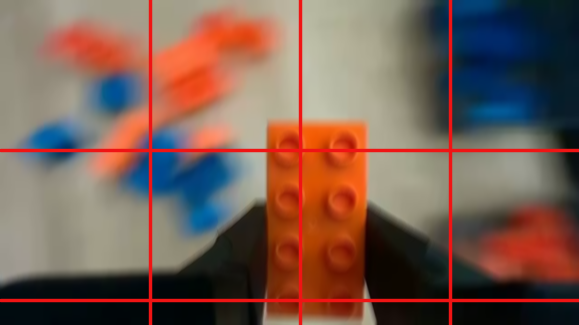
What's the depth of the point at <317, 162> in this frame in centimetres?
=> 9
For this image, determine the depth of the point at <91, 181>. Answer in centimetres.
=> 27
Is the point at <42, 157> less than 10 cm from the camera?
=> no
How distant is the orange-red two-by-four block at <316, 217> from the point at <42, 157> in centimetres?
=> 27
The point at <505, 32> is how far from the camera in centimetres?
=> 33
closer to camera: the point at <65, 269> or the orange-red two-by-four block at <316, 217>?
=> orange-red two-by-four block at <316, 217>
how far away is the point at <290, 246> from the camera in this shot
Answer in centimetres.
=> 9
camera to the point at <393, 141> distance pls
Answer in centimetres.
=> 33
